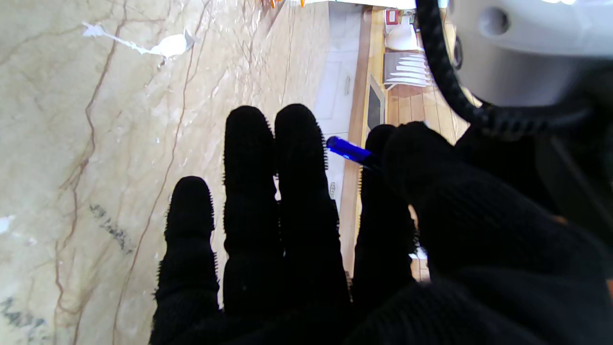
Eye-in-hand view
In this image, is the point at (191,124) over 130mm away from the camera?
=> yep
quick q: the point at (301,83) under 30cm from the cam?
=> nope
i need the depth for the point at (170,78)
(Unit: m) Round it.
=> 0.19m
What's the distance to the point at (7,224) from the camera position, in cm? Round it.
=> 11cm
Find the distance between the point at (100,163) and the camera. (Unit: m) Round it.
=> 0.15m
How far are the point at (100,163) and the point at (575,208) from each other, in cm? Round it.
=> 21cm
